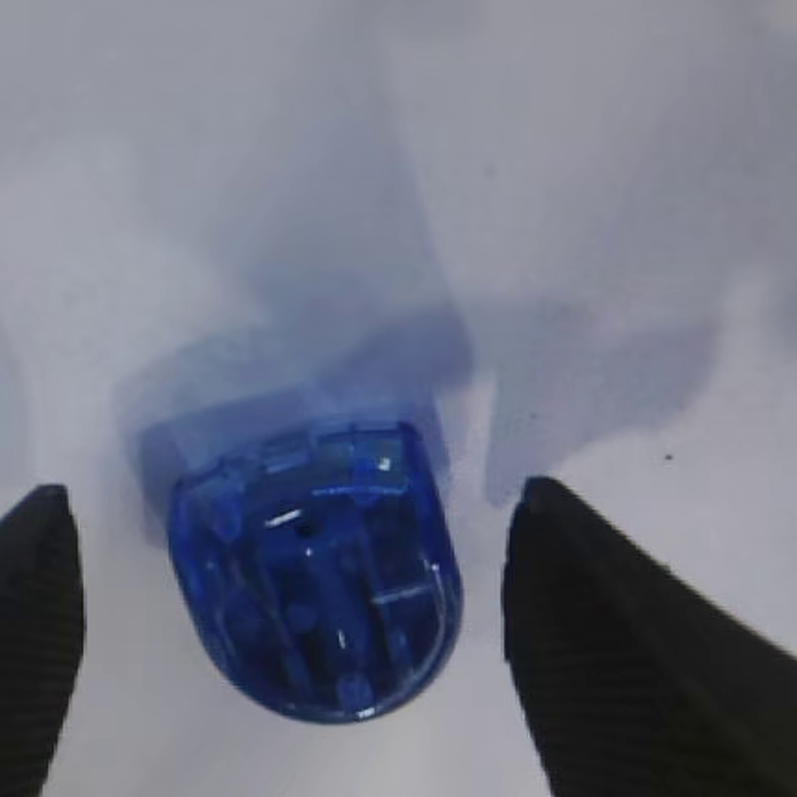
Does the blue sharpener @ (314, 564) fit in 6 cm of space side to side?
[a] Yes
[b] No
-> [a]
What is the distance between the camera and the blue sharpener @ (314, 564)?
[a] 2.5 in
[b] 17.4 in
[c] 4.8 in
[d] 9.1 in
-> [c]
